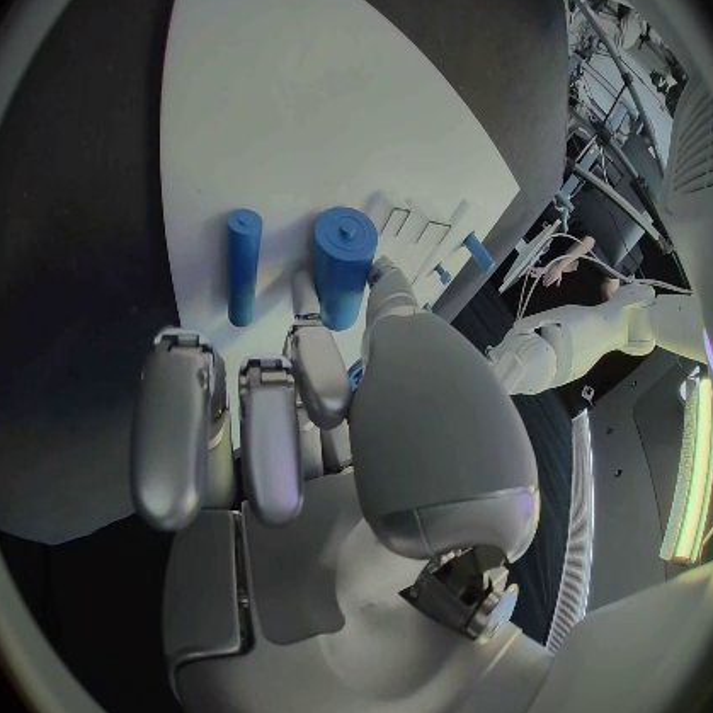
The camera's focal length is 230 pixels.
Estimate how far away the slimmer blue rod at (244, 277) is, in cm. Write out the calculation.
Actual span: about 4.7 cm
Endpoints: (244, 210), (244, 325)
Span in pixels = 325 - 210 = 115 px
Distance from the camera = focal length * actual span / span in pixels = 230 * 4.7 / 115 = 9.4 cm
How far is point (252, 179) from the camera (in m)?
0.078
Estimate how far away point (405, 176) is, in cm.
12.9
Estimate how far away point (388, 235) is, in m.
0.144
